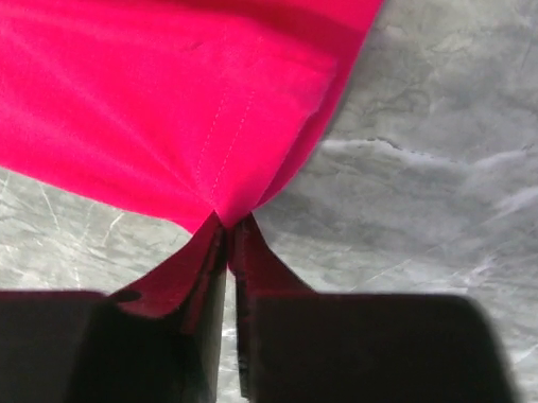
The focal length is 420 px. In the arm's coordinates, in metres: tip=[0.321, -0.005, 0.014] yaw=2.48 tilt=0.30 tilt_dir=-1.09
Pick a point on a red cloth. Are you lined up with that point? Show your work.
Red cloth: pixel (152, 64)
Where the gripper would land: (232, 218)
Gap right in the image: about -0.020 m
Gap up in the image: about 0.060 m
Image right, in the arm's axes = (cos(yaw), sin(yaw)) = (cos(2.48), sin(2.48)) = (-0.789, 0.614)
Image up, in the arm's axes = (-sin(yaw), cos(yaw)) = (-0.614, -0.789)
Move = gap right * image right + gap up * image up = -0.020 * (-0.789, 0.614) + 0.060 * (-0.614, -0.789) = (-0.021, -0.060) m
Target = tip + move = (0.321, -0.005) + (-0.021, -0.060) = (0.300, -0.065) m
Distance to move = sqrt((-0.021)^2 + (-0.060)^2) = 0.064 m
Lined up (within 0.02 m)? 0.064 >= 0.02, so no
